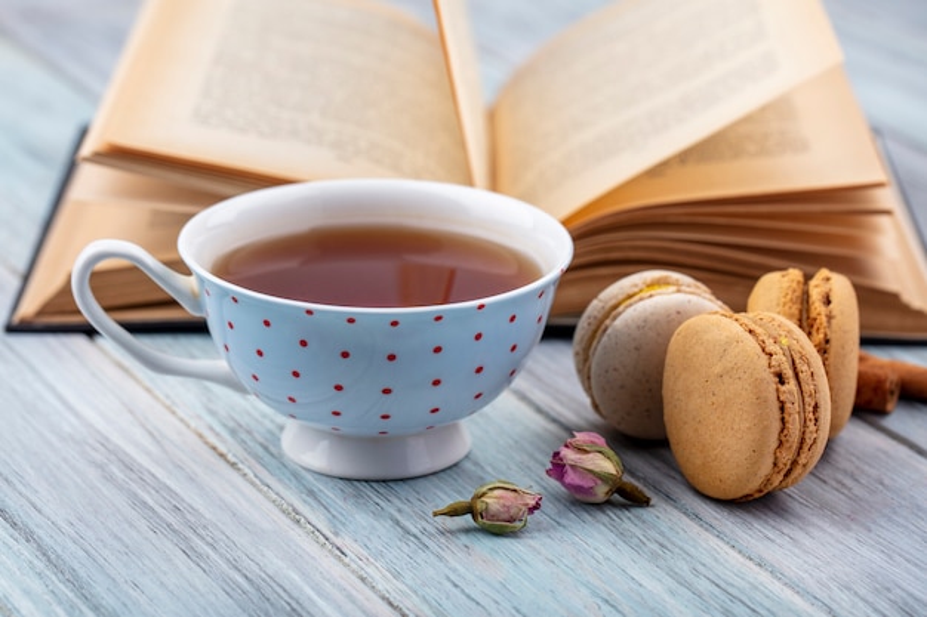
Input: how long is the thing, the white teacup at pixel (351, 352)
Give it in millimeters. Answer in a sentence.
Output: End to end, the white teacup at pixel (351, 352) spans about 115mm.
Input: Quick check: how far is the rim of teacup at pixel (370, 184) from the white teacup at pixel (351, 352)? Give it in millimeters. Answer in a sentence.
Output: The estimated distance from the white teacup at pixel (351, 352) to the rim of teacup at pixel (370, 184) is 78mm.
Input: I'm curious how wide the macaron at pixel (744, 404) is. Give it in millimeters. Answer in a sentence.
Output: To fit around the macaron at pixel (744, 404), the fingers should spread 45mm.
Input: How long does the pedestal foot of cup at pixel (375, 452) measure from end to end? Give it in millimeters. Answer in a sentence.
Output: Along its longest axis, the pedestal foot of cup at pixel (375, 452) measures 47mm.
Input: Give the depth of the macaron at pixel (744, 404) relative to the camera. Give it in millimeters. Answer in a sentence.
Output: Measured from the camera, the macaron at pixel (744, 404) is 475mm away.
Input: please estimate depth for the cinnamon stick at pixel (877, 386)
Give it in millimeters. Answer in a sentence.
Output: In camera coordinates, the cinnamon stick at pixel (877, 386) has a depth of 545mm.
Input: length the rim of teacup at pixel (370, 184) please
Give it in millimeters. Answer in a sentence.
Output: The span of the rim of teacup at pixel (370, 184) along its longest direction is 99mm.
